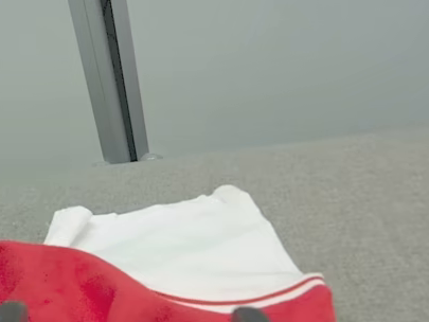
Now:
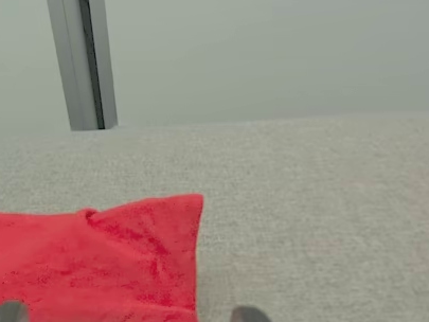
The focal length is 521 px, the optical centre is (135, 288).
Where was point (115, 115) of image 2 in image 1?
[147, 146]
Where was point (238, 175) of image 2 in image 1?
[276, 201]
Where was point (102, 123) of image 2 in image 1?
[134, 155]
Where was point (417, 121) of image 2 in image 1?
out of view
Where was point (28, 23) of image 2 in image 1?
[60, 62]
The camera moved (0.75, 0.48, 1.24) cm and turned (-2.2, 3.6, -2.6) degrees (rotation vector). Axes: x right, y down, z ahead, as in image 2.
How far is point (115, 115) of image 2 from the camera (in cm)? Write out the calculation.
Match in image 1: (147, 146)
Lens distortion: small
Corrected for the turn = (147, 146) rotated by (2.2, -3.6, 2.6) degrees = (121, 124)
Parallax in y = 124 − 115 = 9 px, too small to triangulate
Estimated depth ≈ 67.8 cm
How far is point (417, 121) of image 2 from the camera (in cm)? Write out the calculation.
Match in image 1: out of view, so can't triangulate
Estimated depth ≈ 35.3 cm
